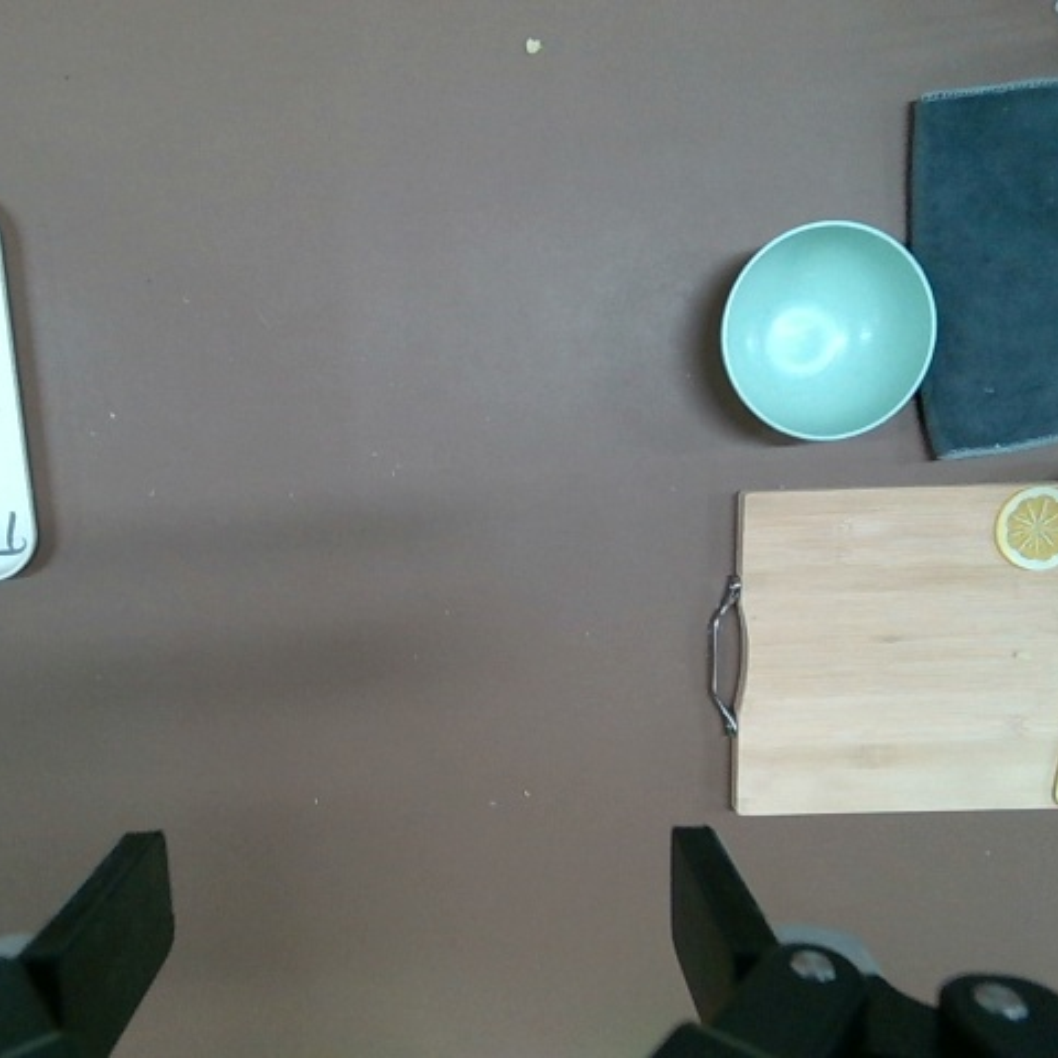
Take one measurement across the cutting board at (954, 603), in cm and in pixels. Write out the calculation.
Actual size ≈ 23.6 cm
Endpoints: (952, 488), (959, 810)
Size in pixels = sqrt((959 - 952)^2 + (810 - 488)^2) = 322 px
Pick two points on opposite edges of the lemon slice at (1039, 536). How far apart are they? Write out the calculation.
Actual size ≈ 5.7 cm
Endpoints: (1039, 488), (1039, 569)
Size in pixels = 569 - 488 = 81 px
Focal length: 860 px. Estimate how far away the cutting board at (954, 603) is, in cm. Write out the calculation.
Depth = focal length * actual size / size in pixels = 860 * 23.6 / 322 = 63.0 cm
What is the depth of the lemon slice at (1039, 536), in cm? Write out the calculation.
Depth = focal length * actual size / size in pixels = 860 * 5.7 / 81 = 60.5 cm
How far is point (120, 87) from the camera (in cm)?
56.0
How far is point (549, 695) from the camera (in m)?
0.617
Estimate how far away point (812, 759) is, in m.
0.612
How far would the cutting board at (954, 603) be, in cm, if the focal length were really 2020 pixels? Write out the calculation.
Depth = focal length * actual size / size in pixels = 2020 * 23.6 / 322 = 148.0 cm
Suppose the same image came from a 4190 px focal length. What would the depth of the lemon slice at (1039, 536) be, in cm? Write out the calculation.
Depth = focal length * actual size / size in pixels = 4190 * 5.7 / 81 = 294.9 cm
